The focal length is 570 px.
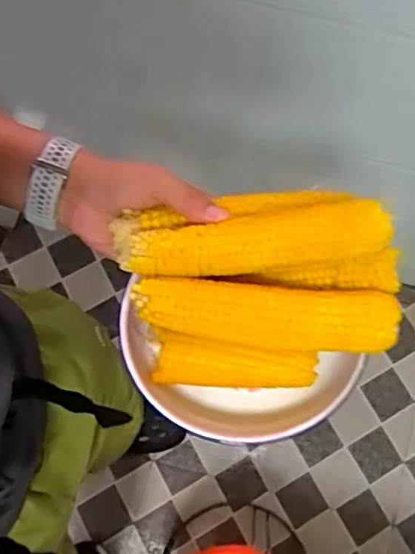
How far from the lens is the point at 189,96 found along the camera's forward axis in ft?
3.430

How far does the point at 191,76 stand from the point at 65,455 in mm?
648

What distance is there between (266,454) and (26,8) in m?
1.076

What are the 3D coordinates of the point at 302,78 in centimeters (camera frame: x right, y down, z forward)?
(15.5, -31.5, 89.7)

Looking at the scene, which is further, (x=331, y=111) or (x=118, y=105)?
(x=118, y=105)

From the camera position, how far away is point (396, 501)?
135.2 cm

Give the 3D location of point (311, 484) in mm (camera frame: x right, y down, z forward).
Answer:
(261, 504, 1383)

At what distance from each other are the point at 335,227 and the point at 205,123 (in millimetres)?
759

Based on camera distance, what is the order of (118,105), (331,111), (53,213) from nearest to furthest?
(53,213) < (331,111) < (118,105)

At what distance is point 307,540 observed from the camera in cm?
133.1

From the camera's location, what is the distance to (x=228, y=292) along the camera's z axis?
39.3 centimetres

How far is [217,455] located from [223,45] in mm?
950

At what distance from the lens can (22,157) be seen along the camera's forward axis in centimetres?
45.6

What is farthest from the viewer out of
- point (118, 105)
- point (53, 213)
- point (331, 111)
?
point (118, 105)

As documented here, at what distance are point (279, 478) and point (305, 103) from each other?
2.941ft

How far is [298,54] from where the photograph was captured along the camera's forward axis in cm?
82.7

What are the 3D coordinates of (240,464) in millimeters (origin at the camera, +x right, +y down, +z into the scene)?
(89, 458, 1403)

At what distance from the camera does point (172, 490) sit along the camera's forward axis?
4.613 feet

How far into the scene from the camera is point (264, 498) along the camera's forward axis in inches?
54.08

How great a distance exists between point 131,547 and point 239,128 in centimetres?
99.4

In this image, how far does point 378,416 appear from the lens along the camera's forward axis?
141.6 centimetres
